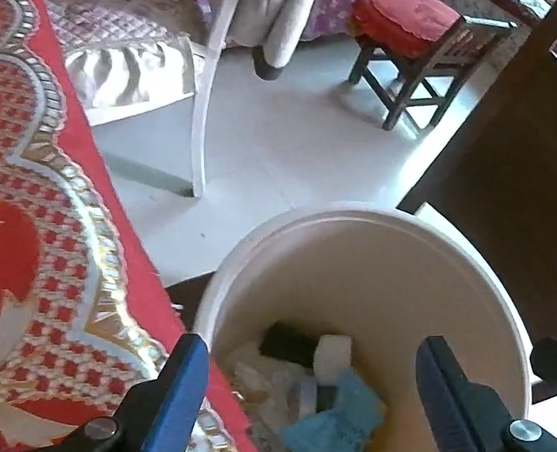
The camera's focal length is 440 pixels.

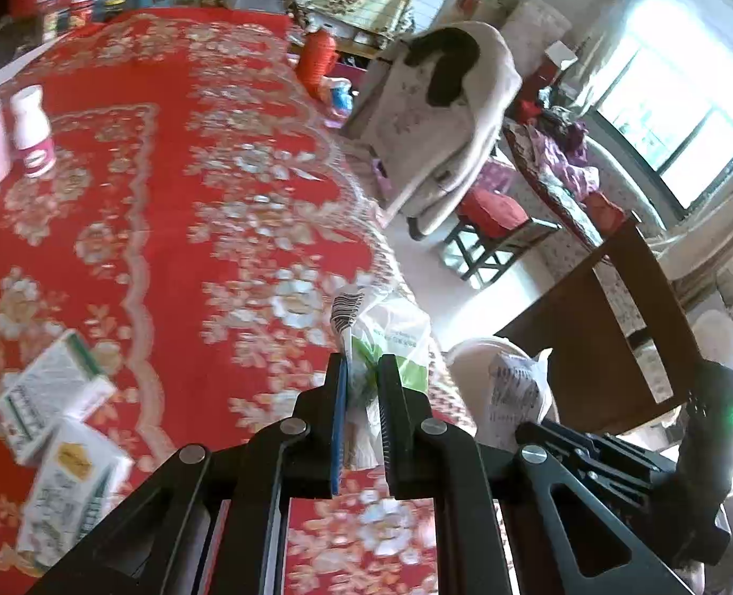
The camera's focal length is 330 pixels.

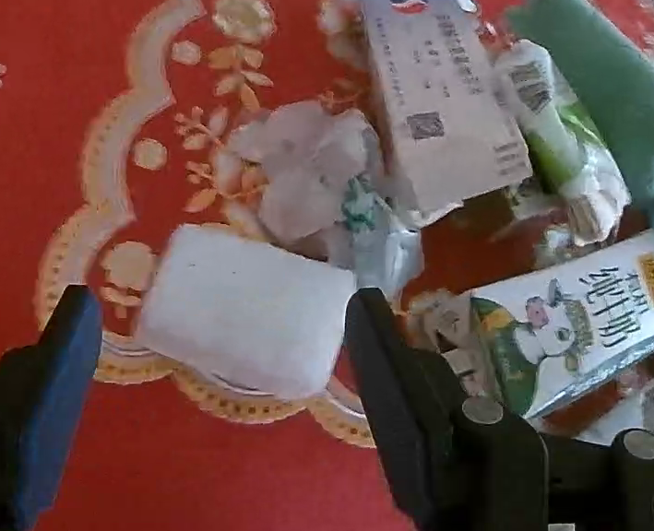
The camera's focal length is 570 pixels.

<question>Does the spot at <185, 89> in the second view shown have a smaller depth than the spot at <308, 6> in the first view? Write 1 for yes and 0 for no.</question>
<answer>1</answer>
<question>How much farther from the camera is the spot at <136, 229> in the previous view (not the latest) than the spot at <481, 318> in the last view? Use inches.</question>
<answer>3.0</answer>
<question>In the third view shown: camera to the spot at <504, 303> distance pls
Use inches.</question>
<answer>7.3</answer>
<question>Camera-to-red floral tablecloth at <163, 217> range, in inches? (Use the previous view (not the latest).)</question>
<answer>10.9</answer>
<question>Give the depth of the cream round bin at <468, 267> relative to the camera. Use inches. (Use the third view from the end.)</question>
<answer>14.2</answer>
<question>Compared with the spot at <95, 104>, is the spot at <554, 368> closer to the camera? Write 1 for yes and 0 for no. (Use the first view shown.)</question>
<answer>1</answer>
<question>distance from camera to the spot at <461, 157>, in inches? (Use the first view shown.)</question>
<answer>20.8</answer>
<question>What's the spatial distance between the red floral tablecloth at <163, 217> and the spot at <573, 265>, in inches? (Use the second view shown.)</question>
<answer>96.1</answer>
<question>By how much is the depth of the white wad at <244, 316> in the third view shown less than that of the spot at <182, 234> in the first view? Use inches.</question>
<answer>36.2</answer>
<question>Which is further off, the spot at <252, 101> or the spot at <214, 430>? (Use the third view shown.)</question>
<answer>spot at <252, 101></answer>
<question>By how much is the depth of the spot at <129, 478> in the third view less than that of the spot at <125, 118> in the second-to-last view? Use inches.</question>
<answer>6.3</answer>
